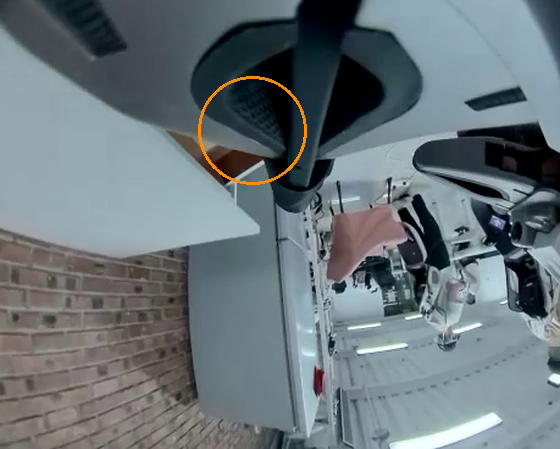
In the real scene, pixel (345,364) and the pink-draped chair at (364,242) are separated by 10.7 feet, point to point.
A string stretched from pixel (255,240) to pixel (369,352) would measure 12.9 feet.
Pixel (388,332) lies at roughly 10.2 feet from the camera.
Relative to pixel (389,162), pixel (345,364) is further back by 5.6 feet.
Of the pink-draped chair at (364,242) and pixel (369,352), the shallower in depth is the pink-draped chair at (364,242).
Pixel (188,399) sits 2.1 feet from the camera.
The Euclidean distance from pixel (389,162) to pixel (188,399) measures 6.7 feet.
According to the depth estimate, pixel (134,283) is 2.1 feet from the camera.
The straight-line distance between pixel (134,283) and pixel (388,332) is 14.2 feet.
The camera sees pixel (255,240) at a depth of 2.7 feet.
